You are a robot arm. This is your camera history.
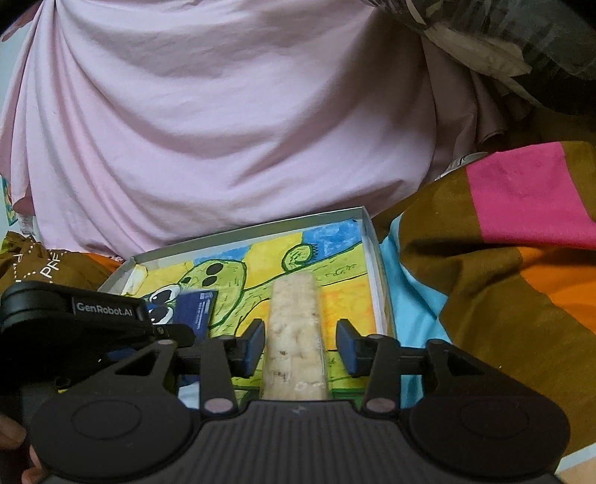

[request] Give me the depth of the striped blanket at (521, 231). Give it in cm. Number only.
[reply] 12.7
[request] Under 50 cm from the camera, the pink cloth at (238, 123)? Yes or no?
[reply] yes
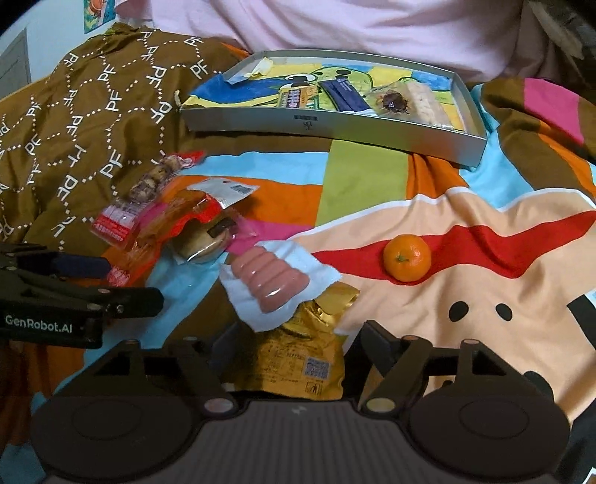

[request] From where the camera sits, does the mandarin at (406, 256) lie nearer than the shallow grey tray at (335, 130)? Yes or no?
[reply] yes
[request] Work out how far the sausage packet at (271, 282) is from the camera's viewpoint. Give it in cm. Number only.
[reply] 17.3
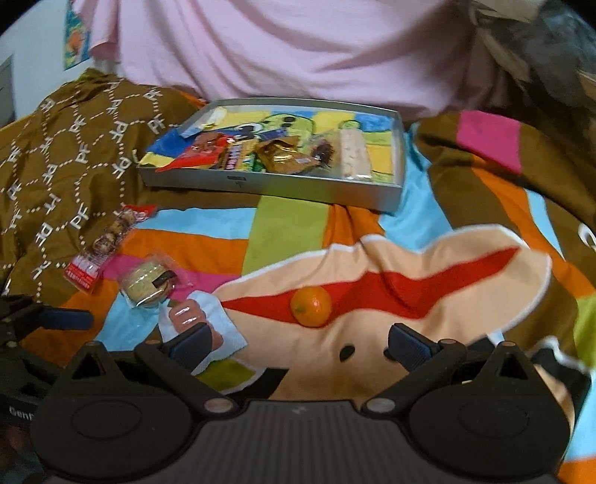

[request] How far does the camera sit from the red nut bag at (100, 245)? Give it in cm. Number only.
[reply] 25.3
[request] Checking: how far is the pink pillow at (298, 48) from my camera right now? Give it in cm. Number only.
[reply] 40.6
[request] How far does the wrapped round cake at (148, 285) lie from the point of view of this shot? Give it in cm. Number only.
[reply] 23.9
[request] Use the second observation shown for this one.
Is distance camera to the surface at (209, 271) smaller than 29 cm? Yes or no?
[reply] yes
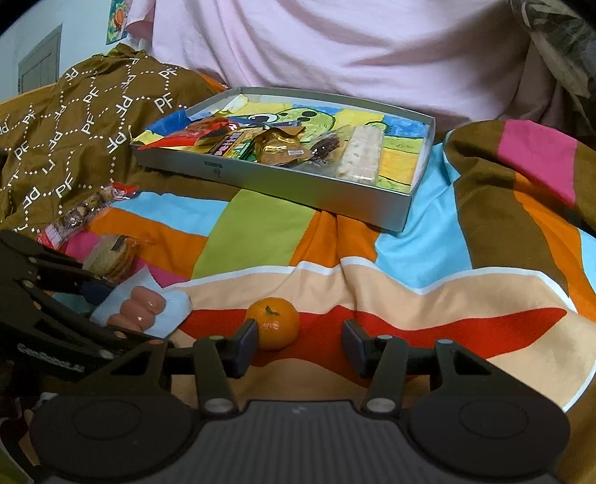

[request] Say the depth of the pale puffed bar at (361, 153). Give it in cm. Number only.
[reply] 23.3
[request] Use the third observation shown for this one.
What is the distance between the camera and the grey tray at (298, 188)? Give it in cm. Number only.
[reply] 28.5
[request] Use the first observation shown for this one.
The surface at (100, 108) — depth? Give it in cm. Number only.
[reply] 34.4
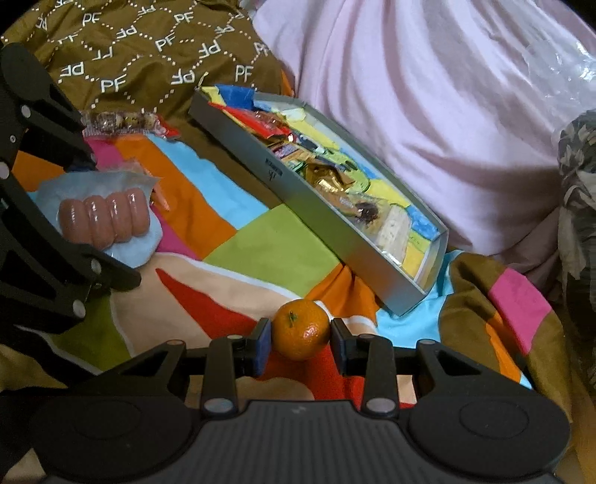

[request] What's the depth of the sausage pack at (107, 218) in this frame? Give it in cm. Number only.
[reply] 12.6
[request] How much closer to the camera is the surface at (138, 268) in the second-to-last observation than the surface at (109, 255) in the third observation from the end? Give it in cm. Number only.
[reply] 3.6
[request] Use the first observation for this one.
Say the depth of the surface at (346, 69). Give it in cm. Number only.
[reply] 30.1
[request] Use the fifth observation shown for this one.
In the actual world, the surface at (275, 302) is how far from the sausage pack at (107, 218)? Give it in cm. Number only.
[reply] 13.1
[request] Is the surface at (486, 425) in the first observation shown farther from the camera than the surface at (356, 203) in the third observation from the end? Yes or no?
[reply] no
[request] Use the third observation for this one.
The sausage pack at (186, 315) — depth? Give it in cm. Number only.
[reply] 22.7
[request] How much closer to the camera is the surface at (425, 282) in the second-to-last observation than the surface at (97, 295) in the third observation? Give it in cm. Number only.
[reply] 5.4
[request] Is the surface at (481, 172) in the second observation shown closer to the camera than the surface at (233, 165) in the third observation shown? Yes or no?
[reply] yes
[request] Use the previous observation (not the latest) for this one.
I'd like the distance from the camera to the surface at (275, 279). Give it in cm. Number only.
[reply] 20.3
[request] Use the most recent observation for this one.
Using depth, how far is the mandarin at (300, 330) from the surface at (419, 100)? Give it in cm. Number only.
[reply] 47.3
